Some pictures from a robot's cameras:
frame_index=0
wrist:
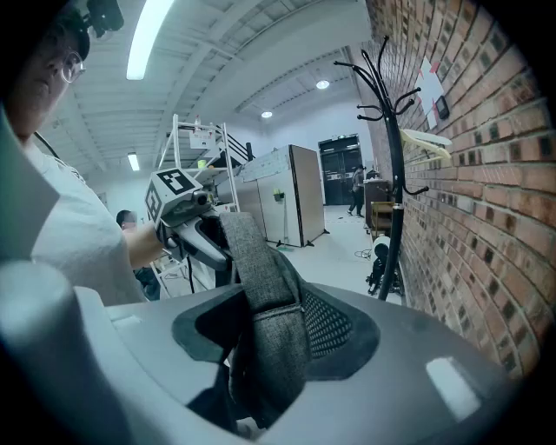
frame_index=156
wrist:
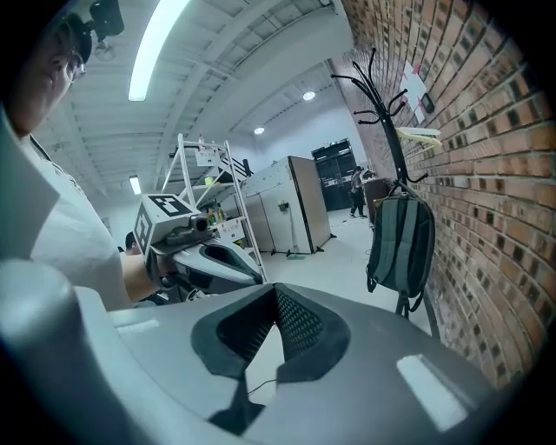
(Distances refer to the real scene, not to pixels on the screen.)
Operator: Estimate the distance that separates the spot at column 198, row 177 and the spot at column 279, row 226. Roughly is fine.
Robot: 174 centimetres
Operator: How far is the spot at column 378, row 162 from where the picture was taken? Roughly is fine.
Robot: 233 centimetres
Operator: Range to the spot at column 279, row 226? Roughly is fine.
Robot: 261 centimetres
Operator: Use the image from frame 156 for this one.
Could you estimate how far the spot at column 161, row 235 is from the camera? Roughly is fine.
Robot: 13 centimetres
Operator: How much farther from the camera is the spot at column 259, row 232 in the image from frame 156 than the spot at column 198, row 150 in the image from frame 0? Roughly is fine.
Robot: 150 centimetres
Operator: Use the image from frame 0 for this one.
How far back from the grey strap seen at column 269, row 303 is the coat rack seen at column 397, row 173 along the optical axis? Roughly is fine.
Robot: 30 centimetres
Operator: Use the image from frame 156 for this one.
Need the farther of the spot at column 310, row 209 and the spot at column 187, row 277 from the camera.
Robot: the spot at column 310, row 209
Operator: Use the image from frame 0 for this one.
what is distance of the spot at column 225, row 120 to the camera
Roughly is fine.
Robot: 415 centimetres
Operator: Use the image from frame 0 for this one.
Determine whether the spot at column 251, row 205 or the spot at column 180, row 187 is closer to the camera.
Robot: the spot at column 180, row 187
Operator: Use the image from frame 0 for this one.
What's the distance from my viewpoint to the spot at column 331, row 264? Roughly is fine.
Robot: 177 centimetres
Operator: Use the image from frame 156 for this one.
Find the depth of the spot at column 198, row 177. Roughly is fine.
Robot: 190 centimetres
